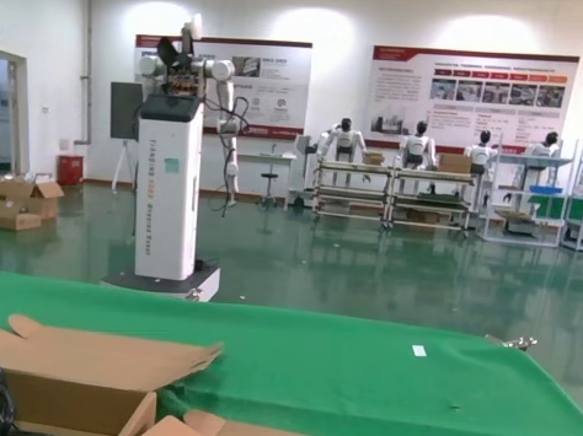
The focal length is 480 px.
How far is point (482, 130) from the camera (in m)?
6.299
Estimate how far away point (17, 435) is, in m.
0.366
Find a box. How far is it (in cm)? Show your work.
Pixel: (453, 162)
Endpoints: (441, 162), (470, 165)
Size in the image = sqrt((470 - 441)^2 + (165 - 162)^2) = 29 px
Actual size: about 35.5 cm
Depth = focal length * actual size / size in the image = 480 * 35.5 / 29 = 587.6 cm
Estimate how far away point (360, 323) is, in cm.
77.9
